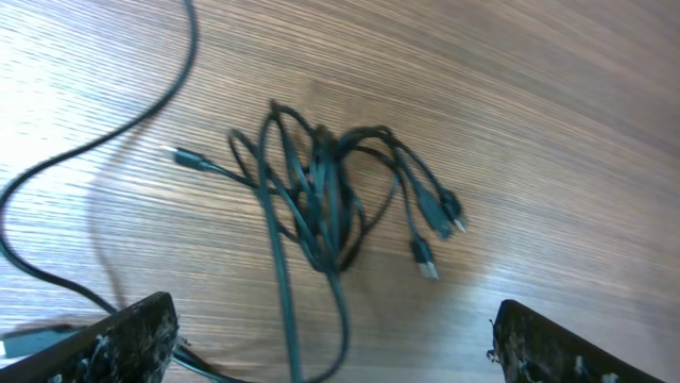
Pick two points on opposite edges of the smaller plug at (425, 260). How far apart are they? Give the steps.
Actual size ≈ 3.3 cm
Edge pixels: (417, 236), (431, 278)
Size in pixels = √((431 - 417)² + (278 - 236)²) = 44 px
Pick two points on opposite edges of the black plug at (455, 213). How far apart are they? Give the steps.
Actual size ≈ 3.7 cm
Edge pixels: (444, 191), (465, 232)
Size in pixels = √((465 - 444)² + (232 - 191)²) = 46 px
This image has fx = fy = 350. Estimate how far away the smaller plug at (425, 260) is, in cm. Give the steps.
Distance = focal length × actual size / size in pixels = 350 × 3.3 / 44 = 26.2 cm
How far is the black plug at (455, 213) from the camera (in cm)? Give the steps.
Distance = focal length × actual size / size in pixels = 350 × 3.7 / 46 = 28.2 cm
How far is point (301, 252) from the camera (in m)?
0.22
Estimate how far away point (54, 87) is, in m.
0.18
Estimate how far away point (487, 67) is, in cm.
27.5
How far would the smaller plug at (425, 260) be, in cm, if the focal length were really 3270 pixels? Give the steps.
Distance = focal length × actual size / size in pixels = 3270 × 3.3 / 44 = 245.2 cm
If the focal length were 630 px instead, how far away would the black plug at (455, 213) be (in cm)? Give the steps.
Distance = focal length × actual size / size in pixels = 630 × 3.7 / 46 = 50.7 cm
